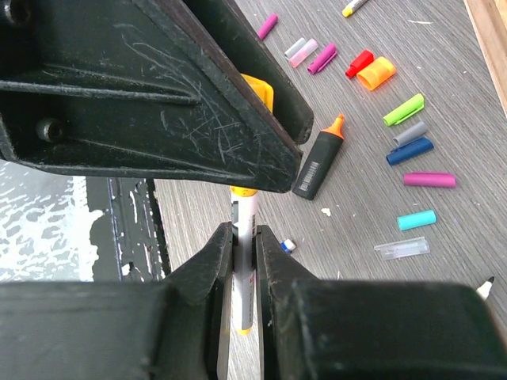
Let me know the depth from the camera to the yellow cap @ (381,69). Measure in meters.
0.331 meters.

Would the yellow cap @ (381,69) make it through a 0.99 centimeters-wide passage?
No.

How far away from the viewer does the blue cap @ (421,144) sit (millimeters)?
293 millimeters.

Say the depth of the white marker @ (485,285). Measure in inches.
9.7 inches.

